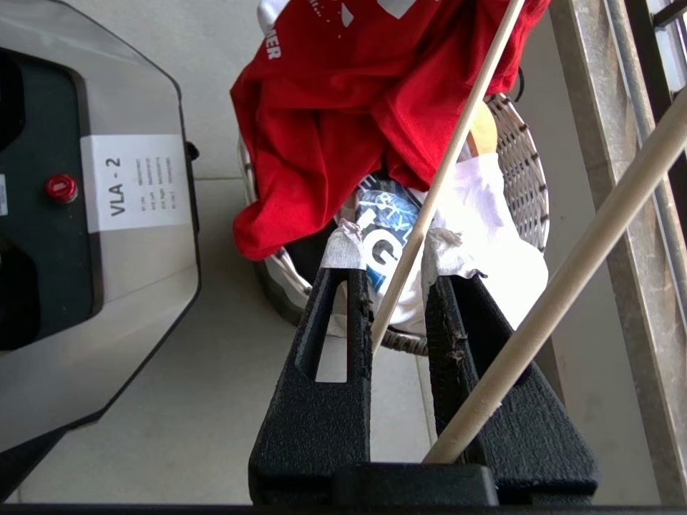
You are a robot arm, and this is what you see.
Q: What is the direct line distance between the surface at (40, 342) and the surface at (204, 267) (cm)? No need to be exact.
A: roughly 32 cm
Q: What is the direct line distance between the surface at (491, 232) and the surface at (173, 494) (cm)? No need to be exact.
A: roughly 57 cm
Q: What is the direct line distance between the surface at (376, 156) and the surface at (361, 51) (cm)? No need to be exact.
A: roughly 9 cm
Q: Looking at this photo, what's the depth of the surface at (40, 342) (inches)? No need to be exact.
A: Looks like 17 in.
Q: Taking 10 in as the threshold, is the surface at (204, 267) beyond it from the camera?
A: yep
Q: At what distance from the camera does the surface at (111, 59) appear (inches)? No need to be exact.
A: Estimated at 20 in.
